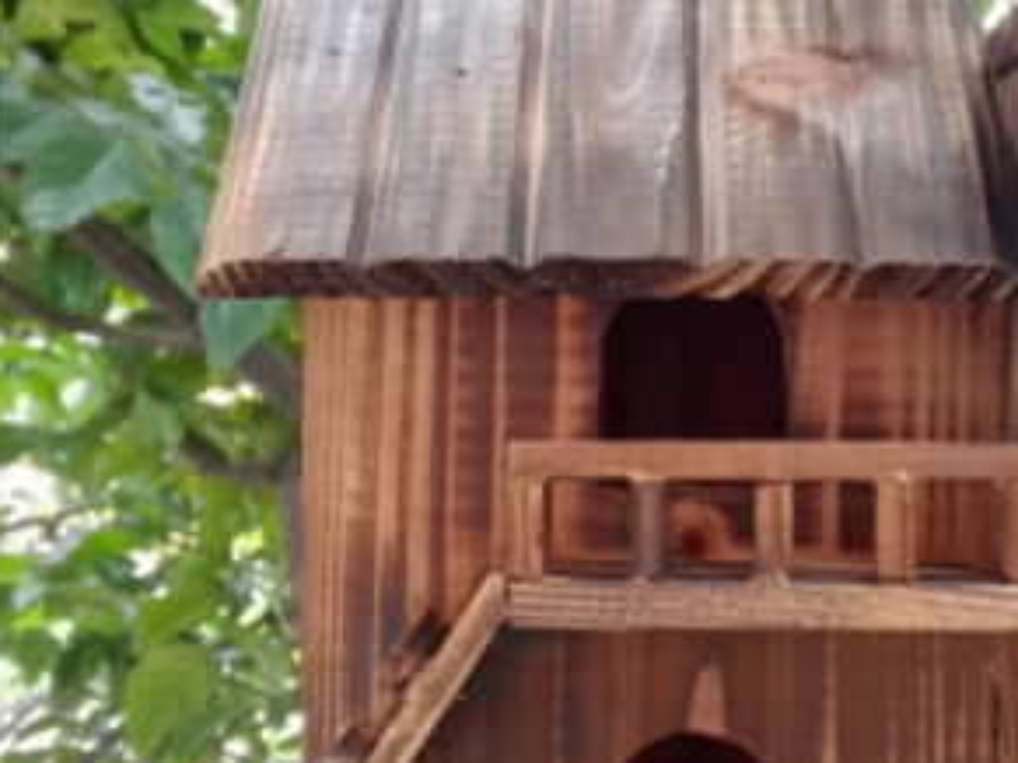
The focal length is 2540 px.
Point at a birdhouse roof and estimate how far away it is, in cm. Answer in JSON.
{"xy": [613, 89], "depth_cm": 48.7}
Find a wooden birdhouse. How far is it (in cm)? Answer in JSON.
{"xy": [820, 593], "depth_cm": 45.6}
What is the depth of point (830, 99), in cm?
49.0
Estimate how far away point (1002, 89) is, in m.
0.508
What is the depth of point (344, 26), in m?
0.498
